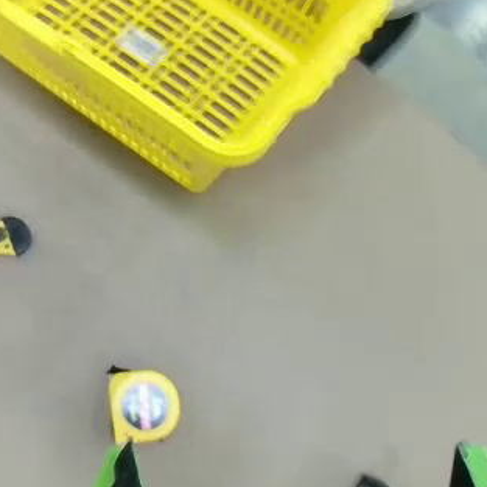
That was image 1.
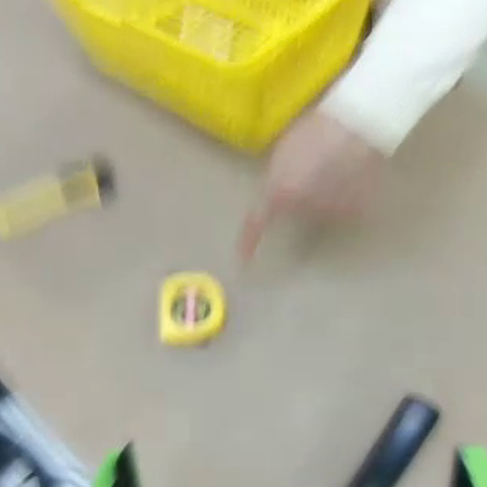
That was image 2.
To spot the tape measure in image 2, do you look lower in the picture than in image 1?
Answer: no
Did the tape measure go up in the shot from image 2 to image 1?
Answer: no
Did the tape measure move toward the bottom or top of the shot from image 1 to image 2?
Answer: top
